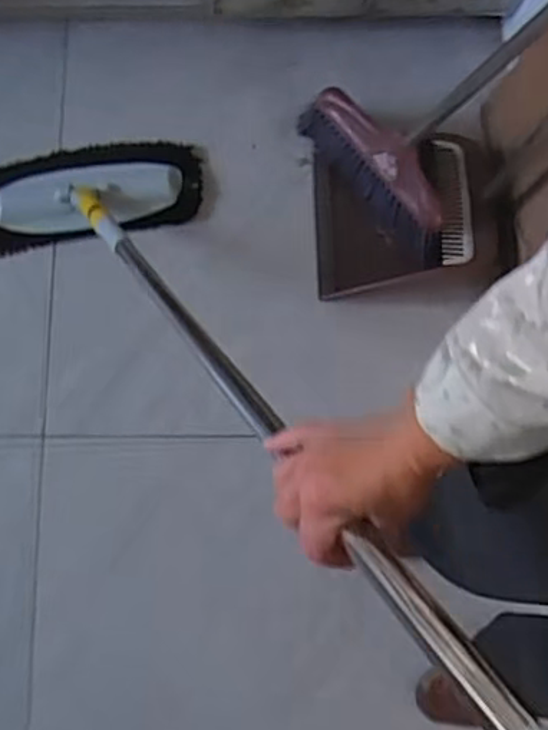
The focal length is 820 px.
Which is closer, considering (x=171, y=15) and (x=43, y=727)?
(x=43, y=727)

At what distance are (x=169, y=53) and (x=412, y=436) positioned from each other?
119.4 cm

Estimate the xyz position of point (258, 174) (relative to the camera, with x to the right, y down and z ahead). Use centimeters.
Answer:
(-2.6, -33.1, 140.1)

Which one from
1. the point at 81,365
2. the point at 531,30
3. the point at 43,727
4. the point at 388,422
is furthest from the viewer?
the point at 81,365

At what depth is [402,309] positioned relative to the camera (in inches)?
53.56

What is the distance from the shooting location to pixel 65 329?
1330mm

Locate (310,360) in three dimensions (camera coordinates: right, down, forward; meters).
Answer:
(0.058, -0.010, 1.370)

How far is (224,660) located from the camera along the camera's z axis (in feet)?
4.104

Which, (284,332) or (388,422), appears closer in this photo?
(388,422)

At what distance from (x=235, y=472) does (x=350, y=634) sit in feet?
0.914

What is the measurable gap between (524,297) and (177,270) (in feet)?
3.140

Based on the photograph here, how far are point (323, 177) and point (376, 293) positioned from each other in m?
0.232

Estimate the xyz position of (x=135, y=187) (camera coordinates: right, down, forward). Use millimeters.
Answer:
(-235, -302, 1363)

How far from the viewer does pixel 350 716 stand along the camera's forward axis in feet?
4.080

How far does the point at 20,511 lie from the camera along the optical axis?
1246 millimetres

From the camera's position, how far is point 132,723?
3.997 ft

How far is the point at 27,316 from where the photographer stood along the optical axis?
1.327 metres

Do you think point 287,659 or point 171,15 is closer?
point 287,659

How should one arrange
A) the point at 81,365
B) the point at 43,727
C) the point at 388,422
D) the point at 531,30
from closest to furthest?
1. the point at 388,422
2. the point at 531,30
3. the point at 43,727
4. the point at 81,365

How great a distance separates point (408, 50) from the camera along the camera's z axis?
59.06 inches

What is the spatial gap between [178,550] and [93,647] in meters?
0.179

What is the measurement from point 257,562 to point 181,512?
5.28 inches

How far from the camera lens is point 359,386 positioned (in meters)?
1.374
